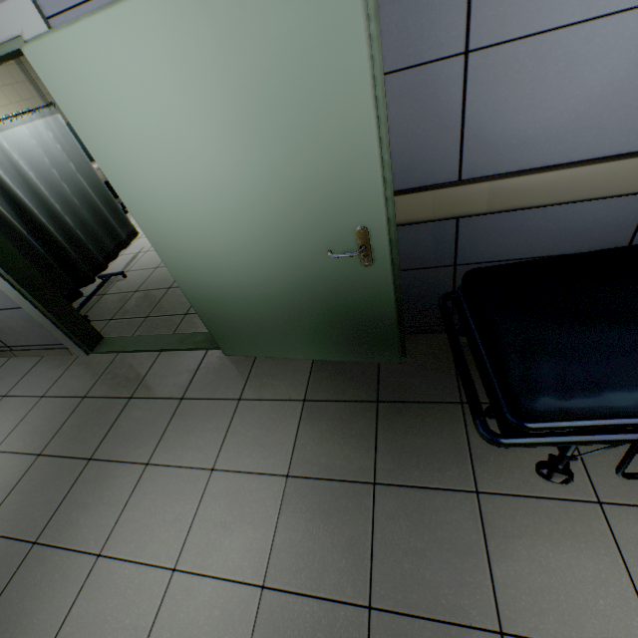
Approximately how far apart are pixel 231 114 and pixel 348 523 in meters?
1.96

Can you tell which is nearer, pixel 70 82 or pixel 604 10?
pixel 604 10

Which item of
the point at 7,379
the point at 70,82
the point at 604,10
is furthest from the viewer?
the point at 7,379

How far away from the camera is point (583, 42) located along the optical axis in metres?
1.14

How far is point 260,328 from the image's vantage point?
2291 mm

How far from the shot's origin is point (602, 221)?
155 cm

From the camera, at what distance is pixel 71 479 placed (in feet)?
7.13

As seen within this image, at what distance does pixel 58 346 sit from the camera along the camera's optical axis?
322 cm

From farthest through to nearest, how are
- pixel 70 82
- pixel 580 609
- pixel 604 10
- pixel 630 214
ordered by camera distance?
pixel 630 214 → pixel 70 82 → pixel 580 609 → pixel 604 10

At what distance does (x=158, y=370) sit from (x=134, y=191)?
160 centimetres

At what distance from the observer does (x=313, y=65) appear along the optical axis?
1.14 m

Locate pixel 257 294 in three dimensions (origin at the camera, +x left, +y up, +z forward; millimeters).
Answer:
(394, 157, 2049)

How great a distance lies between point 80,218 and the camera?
392cm

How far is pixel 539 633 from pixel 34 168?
5.33m

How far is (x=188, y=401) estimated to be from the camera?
244 cm

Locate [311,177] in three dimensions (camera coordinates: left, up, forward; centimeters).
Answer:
(3, 63, 143)

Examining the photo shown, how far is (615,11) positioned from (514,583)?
214cm

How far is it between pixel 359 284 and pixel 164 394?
1.83 meters

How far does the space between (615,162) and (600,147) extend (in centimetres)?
9

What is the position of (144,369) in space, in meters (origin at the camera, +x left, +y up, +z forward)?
(1.55, -0.45, 2.83)

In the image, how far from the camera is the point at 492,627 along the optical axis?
123cm

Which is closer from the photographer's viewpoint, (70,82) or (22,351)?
(70,82)

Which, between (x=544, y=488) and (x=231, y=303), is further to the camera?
(x=231, y=303)
